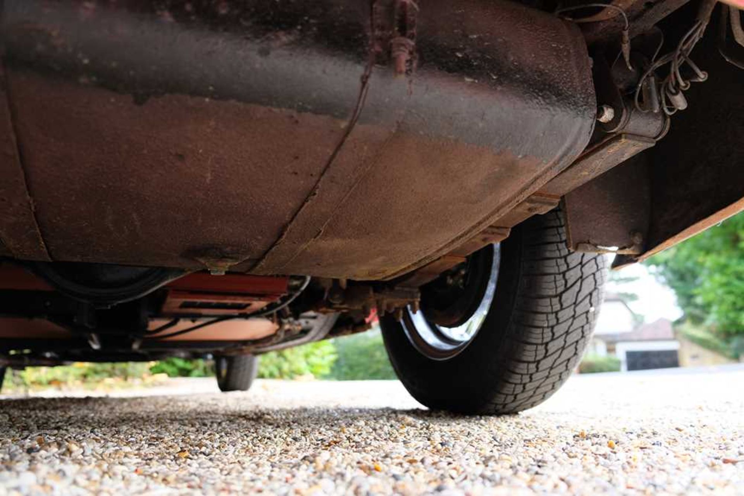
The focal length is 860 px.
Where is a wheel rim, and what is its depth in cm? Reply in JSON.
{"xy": [462, 327], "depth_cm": 188.1}
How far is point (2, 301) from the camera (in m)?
1.736
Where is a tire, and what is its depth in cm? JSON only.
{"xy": [512, 327], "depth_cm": 165.2}
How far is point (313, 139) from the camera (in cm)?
114.3
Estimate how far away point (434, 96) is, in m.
1.145
